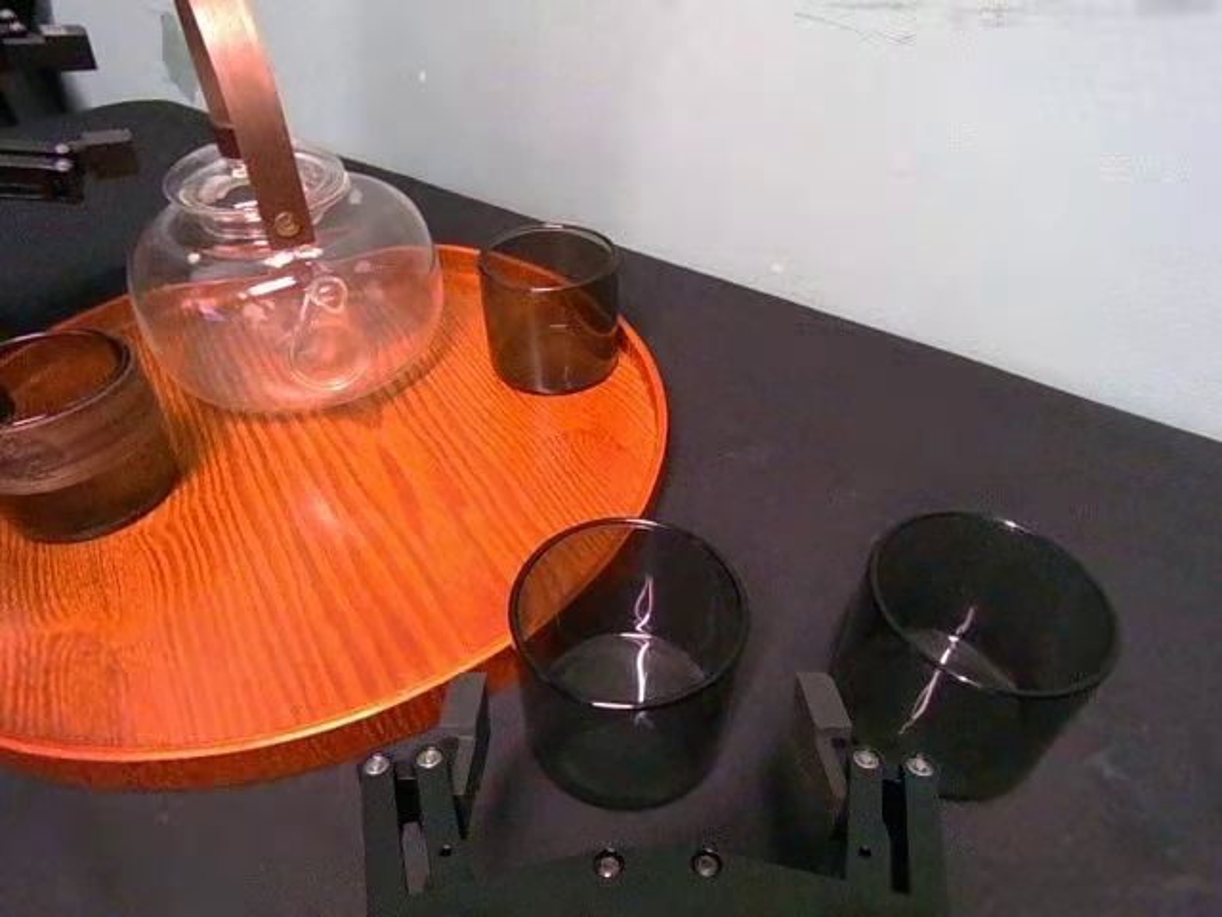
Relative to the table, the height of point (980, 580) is 1.3in.
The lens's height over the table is 8.6in.
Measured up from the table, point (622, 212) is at 0.7in.
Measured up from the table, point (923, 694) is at 1.7in.
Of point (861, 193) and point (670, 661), point (861, 193) is higher.
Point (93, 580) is 0.0in above the table.
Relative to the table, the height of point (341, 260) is 2.9in.
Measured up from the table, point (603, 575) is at 1.3in.
